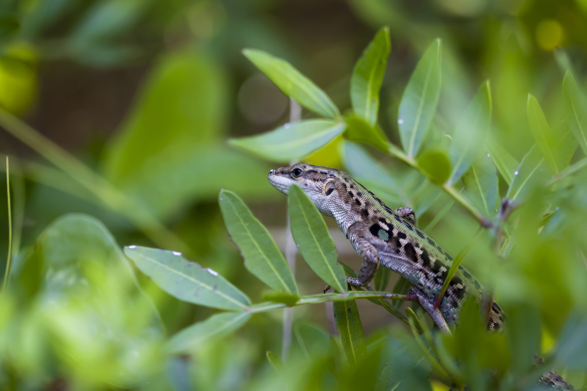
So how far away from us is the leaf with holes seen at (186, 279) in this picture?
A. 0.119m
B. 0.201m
A
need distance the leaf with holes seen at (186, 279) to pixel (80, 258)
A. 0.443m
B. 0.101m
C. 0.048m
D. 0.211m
C
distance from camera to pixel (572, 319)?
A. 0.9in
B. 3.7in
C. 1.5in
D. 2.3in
B
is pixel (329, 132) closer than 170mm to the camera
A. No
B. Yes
B
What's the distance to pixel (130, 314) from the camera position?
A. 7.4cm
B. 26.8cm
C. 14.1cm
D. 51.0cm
C
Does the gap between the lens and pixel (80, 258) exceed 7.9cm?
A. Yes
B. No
A
